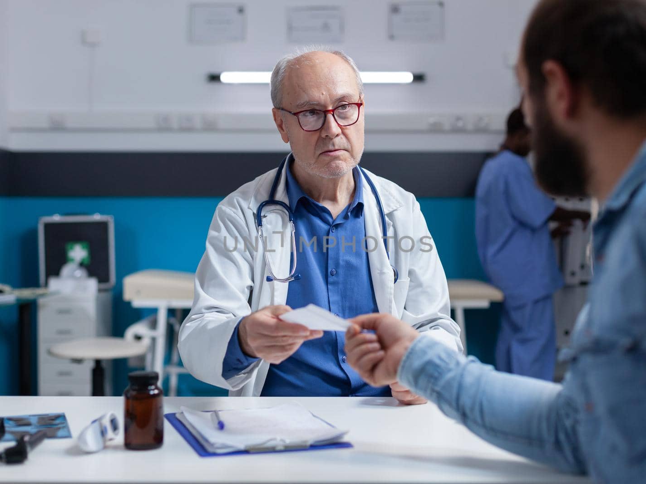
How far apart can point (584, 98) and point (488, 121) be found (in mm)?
3476

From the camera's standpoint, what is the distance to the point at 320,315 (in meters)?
1.14

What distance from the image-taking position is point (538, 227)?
11.7ft

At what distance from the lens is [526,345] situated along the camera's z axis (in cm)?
362

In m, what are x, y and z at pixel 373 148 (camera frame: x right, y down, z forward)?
(0.32, -0.60, 4.30)

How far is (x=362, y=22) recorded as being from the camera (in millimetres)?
4288

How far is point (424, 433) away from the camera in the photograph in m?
1.19

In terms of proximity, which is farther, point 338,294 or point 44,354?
point 44,354

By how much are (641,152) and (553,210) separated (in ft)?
9.48

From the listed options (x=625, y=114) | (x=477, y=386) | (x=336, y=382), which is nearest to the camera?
(x=625, y=114)

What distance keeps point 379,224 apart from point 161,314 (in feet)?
6.77

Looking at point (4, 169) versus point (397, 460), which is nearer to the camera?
point (397, 460)

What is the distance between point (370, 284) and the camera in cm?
174

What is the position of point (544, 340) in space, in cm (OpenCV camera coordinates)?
(119, 53, 360)

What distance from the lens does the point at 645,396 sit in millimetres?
773

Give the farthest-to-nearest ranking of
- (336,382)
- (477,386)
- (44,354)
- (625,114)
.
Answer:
(44,354) → (336,382) → (477,386) → (625,114)

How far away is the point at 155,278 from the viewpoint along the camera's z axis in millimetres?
3587

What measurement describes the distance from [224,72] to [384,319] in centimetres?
339

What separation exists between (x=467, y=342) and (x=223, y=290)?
2.99 meters

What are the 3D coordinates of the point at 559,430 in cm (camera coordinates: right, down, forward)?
(35, 28, 99)

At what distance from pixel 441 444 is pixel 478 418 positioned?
0.13 metres

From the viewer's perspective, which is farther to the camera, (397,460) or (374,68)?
(374,68)

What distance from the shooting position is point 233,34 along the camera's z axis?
14.0 feet
